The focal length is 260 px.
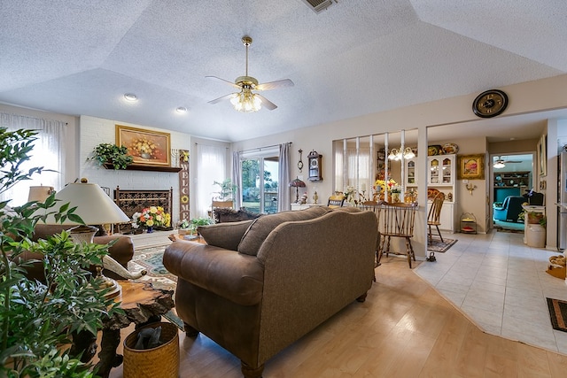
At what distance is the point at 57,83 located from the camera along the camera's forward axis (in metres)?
4.23

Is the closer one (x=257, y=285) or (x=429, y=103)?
(x=257, y=285)

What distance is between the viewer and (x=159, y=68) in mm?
4172

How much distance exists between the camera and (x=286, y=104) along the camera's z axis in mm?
5207

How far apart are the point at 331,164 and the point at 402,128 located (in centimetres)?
150

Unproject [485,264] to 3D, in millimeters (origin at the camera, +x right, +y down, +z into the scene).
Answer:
(3083, 1152, 3957)

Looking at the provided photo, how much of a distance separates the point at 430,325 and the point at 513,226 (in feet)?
26.3

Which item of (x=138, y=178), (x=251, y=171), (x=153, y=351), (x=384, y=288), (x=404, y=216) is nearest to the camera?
(x=153, y=351)

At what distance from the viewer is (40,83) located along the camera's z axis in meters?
4.17

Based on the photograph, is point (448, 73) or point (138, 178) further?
point (138, 178)

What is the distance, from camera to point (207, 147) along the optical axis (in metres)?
7.12

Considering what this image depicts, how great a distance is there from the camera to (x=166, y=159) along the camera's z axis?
20.3ft

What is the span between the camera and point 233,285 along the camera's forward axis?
1.43m

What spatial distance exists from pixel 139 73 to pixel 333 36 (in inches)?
126

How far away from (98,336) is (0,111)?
4.70 meters

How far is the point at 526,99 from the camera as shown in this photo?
3.46 m

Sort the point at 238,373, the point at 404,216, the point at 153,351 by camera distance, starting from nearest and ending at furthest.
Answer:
the point at 153,351, the point at 238,373, the point at 404,216

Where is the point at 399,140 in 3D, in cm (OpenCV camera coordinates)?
(314, -132, 702)

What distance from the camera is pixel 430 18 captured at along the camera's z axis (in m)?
2.91

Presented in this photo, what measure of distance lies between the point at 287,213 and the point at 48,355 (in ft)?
4.76

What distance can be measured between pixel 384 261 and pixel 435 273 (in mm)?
773

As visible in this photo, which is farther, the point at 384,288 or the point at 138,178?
the point at 138,178

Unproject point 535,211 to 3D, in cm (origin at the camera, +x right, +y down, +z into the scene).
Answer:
(515, 45, 528)
